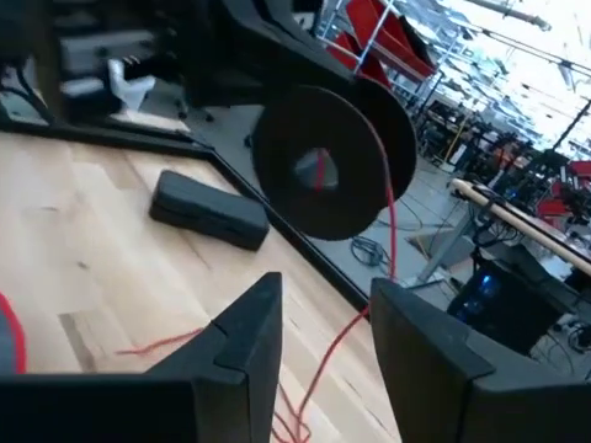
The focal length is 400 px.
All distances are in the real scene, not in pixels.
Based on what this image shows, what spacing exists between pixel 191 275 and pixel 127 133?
0.328 metres

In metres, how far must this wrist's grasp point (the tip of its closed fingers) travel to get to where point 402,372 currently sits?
0.032

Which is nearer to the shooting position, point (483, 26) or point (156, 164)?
point (156, 164)

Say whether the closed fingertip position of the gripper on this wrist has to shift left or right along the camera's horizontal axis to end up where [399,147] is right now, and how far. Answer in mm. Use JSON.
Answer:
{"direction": "right", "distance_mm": 34}

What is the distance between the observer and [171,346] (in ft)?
1.137

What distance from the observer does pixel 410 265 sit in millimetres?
3001

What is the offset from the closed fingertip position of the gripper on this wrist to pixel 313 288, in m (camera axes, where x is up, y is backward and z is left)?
(-0.073, -0.439, -0.015)

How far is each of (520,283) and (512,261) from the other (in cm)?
17.7

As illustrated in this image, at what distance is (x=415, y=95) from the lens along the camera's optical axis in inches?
151.47

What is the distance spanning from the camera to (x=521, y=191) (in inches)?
120.77

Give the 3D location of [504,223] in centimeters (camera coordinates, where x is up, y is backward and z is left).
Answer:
(-1.0, -216.6, -113.3)

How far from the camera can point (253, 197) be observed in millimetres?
679

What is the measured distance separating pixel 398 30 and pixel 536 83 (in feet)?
6.096

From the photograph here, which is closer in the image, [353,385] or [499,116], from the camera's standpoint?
[353,385]

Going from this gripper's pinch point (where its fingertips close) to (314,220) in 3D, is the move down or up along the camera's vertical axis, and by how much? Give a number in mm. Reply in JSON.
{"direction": "up", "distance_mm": 19}

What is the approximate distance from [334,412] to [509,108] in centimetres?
460.9

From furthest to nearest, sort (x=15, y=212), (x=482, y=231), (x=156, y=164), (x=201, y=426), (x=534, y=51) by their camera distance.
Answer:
(x=534, y=51)
(x=482, y=231)
(x=156, y=164)
(x=15, y=212)
(x=201, y=426)

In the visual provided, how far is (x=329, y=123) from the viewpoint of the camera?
15.2cm

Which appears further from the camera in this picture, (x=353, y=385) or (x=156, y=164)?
(x=156, y=164)

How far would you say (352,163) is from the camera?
0.151 meters

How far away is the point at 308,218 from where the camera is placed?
0.176m

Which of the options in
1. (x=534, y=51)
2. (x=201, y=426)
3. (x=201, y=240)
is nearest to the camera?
(x=201, y=426)

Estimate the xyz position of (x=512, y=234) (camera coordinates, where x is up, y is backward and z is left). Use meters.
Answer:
(-0.077, -2.363, -1.287)

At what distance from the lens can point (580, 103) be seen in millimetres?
3726

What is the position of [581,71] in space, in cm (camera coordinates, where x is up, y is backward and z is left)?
(139.4, -370.7, -266.5)

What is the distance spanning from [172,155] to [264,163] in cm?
56.5
